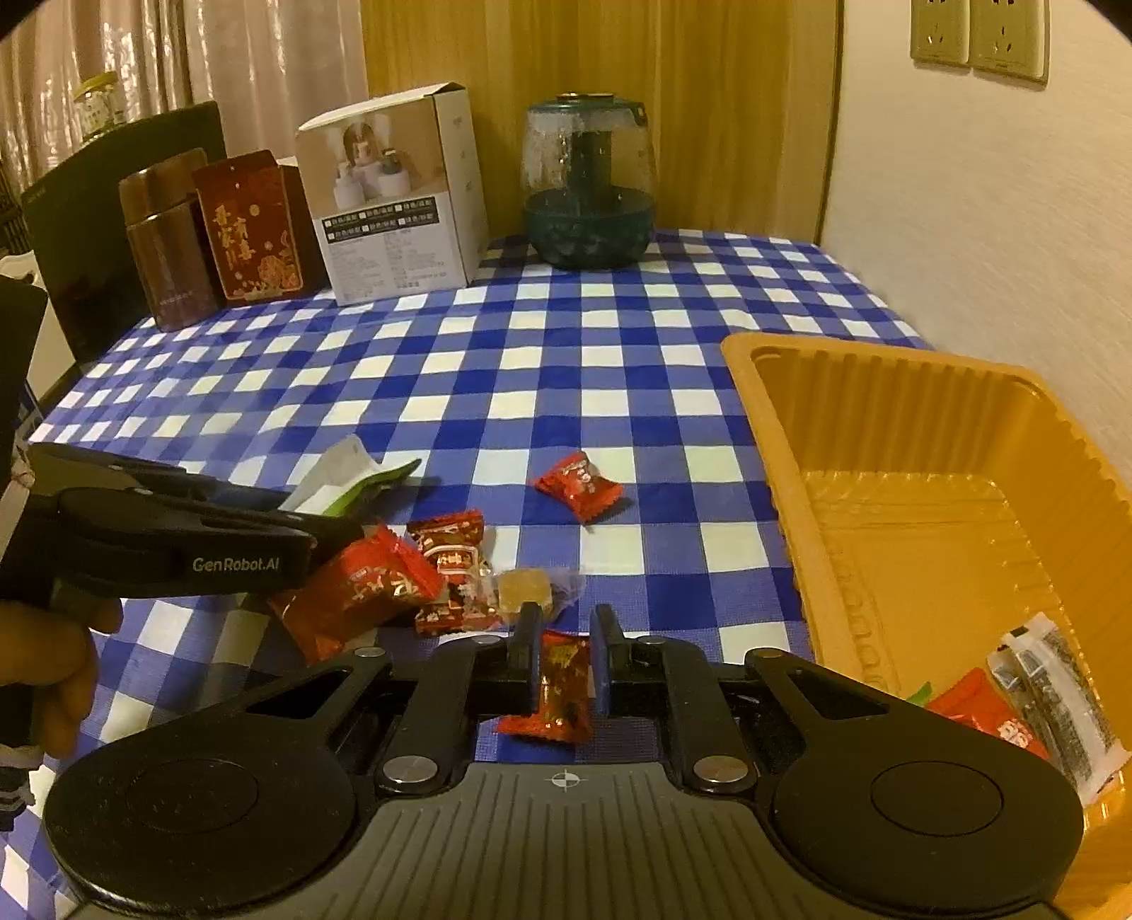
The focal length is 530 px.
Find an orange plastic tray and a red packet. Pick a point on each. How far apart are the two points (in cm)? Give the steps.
Orange plastic tray: at (945, 502), depth ~ 23.3 cm
Red packet: at (572, 480), depth ~ 23.9 cm
Offset across the image ~ 20.3 cm
Depth offset = 23.9 - 23.3 = 0.6 cm
Distance = sqrt(offset across the image**2 + depth offset**2) = sqrt(20.3**2 + 0.6**2) = 20.3 cm
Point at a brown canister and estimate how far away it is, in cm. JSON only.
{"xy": [167, 234], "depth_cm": 39.1}
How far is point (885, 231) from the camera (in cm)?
39.8
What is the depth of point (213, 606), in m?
0.21
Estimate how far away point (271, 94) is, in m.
0.96
